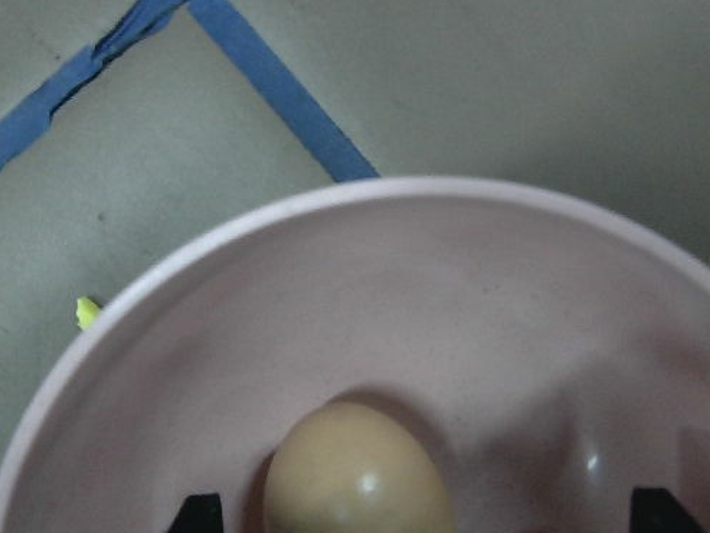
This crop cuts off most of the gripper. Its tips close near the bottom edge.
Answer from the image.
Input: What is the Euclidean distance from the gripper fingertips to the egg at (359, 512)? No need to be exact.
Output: 2 centimetres.
